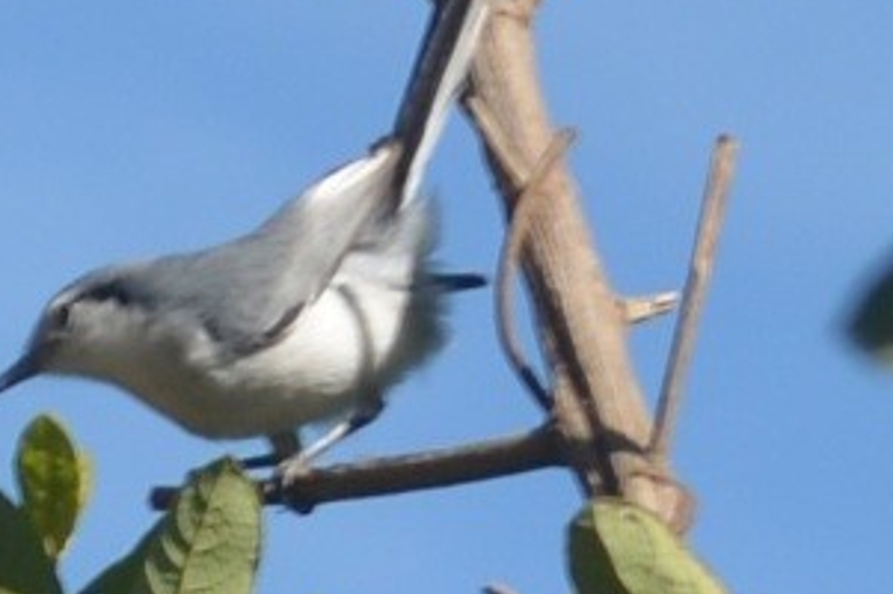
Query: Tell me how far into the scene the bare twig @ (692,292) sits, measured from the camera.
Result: 38.5 inches
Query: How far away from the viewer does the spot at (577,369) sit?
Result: 38.3 inches
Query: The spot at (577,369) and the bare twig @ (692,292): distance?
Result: 1.0 inches
